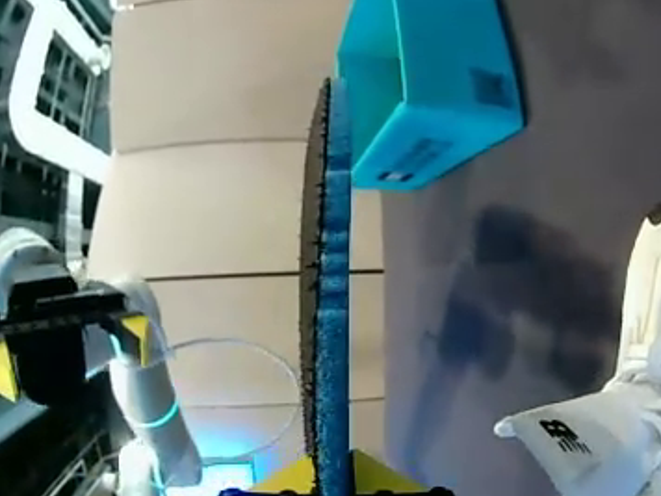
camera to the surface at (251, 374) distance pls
Roughly 178.1 cm.
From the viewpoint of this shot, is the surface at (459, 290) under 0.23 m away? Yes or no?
No.
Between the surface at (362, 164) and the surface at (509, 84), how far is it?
Roughly 24.5 cm.
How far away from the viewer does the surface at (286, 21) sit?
Roughly 169.9 cm.
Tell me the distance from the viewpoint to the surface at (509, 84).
Roughly 37.6 cm.
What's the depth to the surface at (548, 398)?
Roughly 32.9 cm.
